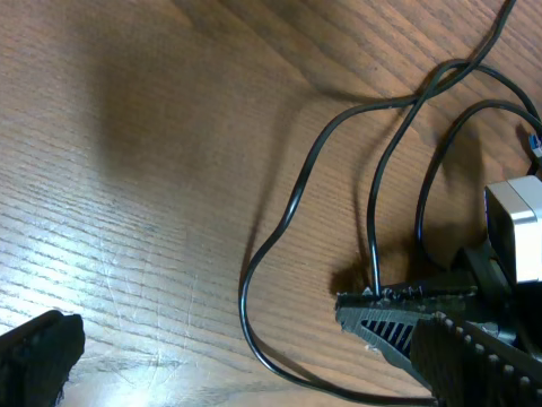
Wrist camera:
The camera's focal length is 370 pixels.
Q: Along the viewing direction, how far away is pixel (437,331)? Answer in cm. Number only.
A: 9.4
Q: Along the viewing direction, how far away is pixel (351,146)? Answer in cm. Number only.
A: 23.4
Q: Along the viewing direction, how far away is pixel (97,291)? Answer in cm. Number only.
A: 19.5
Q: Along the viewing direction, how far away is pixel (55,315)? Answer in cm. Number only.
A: 8.7
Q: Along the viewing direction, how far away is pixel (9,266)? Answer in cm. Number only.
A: 17.8
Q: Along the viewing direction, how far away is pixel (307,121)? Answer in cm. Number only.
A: 22.1
